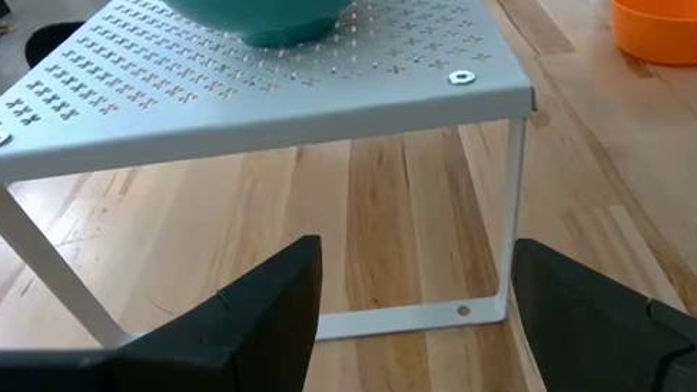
**Question:** If I'm looking through this camera, how far away is the spot at 239,166, in meters?
**Answer:** 0.382m.

**Question:** Depth estimate for the spot at 288,251, please. Answer in meters.
**Answer:** 0.097m.

**Question:** Which is more close to camera, the spot at 677,261 or the spot at 553,19?
**Answer:** The spot at 677,261.

**Question:** I want to know how far the spot at 306,189 is from the camera. Answer in meters.
**Answer:** 0.345m.

